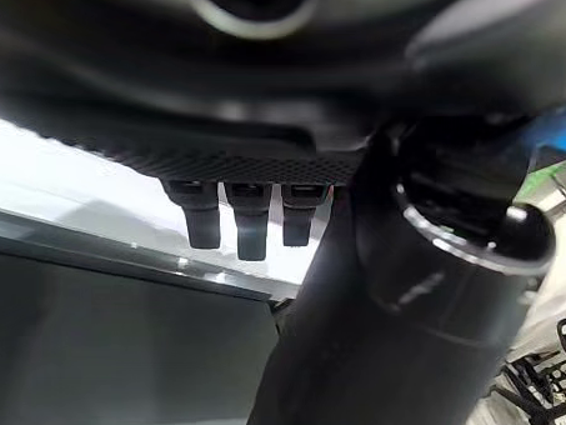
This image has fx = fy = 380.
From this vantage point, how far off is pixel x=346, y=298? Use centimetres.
About 6 cm from the camera.
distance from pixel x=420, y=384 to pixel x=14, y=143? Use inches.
Around 7 in.
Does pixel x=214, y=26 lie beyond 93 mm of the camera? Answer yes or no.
No
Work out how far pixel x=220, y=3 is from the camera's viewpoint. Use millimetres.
About 47 mm from the camera.
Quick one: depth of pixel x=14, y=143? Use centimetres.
Approximately 17 cm.
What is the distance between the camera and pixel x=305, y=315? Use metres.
I'd say 0.07 m.
